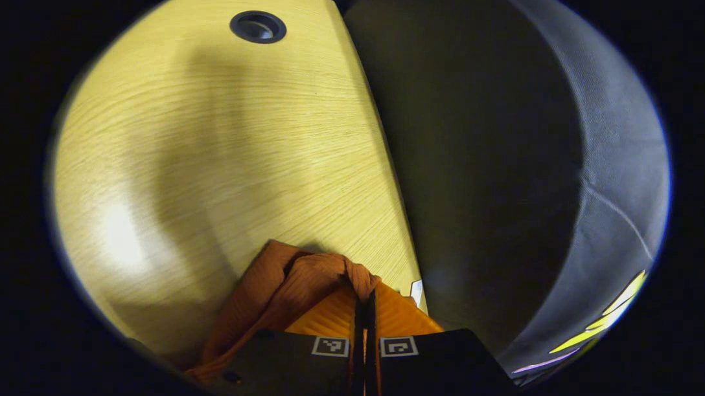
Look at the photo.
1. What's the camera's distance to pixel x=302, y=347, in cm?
5.7 centimetres
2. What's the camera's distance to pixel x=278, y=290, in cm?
10.2 centimetres
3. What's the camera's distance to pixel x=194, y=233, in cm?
8.2 centimetres
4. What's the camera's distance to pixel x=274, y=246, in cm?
11.0 centimetres
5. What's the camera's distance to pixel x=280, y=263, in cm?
10.9 centimetres
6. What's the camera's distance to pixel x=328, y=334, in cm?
7.3 centimetres
